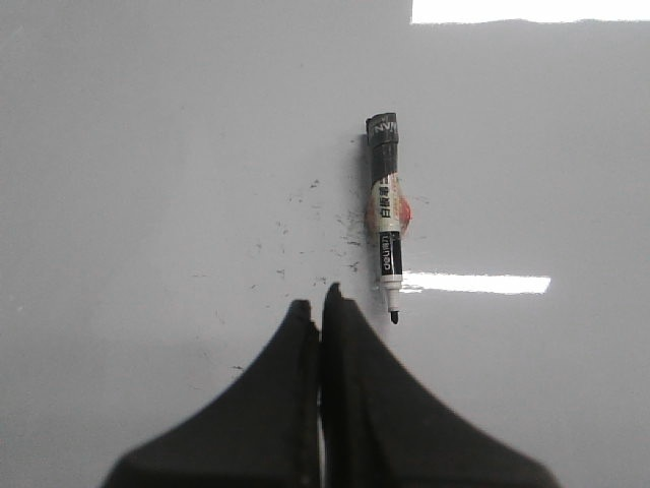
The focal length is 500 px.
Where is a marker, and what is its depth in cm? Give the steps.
Pixel: (389, 210)
Edge pixels: (387, 113), (389, 312)
Size in pixels = sqrt((389 - 387)^2 + (312 - 113)^2) = 199 px
Actual size ≈ 12.9 cm
Depth = focal length * actual size / size in pixels = 500 * 12.9 / 199 = 32.4 cm
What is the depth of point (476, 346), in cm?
33.1
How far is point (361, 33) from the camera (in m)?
0.366
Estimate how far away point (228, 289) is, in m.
0.343
